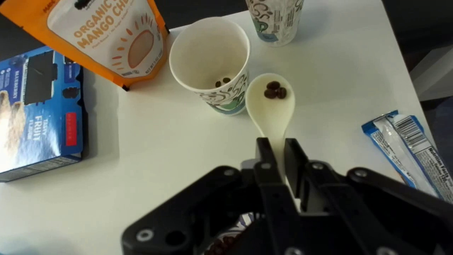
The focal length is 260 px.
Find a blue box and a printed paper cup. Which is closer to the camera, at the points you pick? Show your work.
Blue box: at (50, 117), depth ≈ 37.8 cm
Printed paper cup: at (232, 95), depth ≈ 29.1 cm
Comparison: 29.1 < 37.8
Answer: printed paper cup
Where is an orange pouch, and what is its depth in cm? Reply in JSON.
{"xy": [116, 39], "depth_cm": 31.8}
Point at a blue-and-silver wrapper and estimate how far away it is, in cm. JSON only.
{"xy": [412, 152], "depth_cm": 28.1}
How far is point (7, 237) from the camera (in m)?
0.383
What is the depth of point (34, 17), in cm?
23.4
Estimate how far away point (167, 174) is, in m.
0.361
